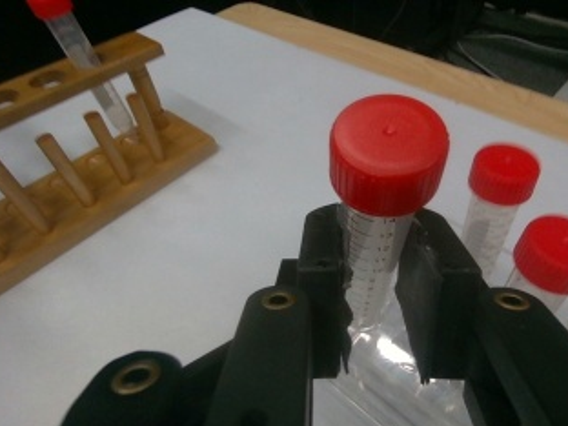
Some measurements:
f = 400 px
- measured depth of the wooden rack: 10.1 inches.
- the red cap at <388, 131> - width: 0.7 inches.
